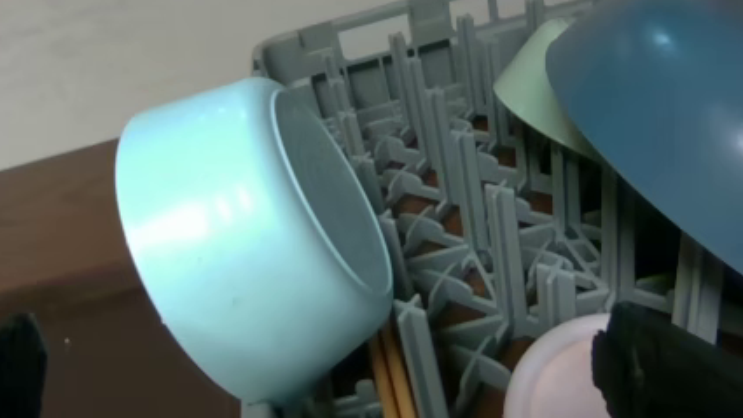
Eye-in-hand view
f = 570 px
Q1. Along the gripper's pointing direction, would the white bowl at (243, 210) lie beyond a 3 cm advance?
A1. yes

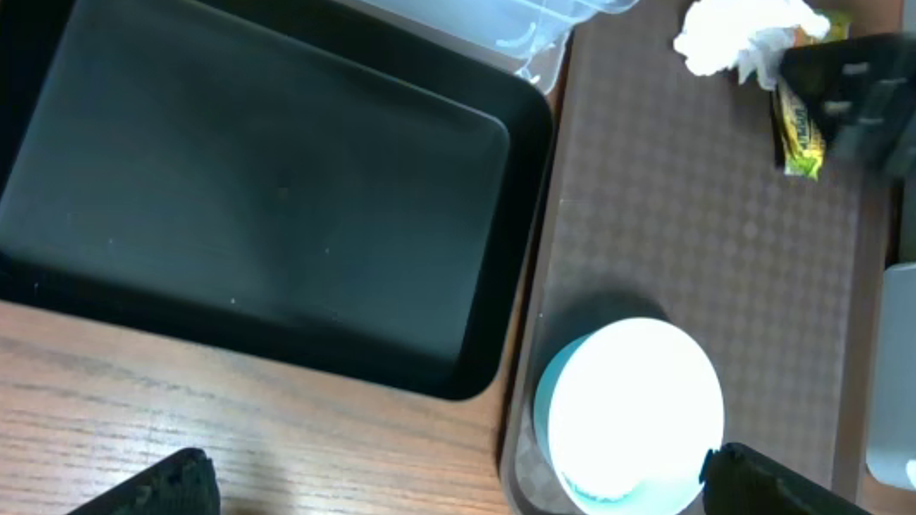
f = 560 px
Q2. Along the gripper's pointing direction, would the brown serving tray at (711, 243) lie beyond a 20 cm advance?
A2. yes

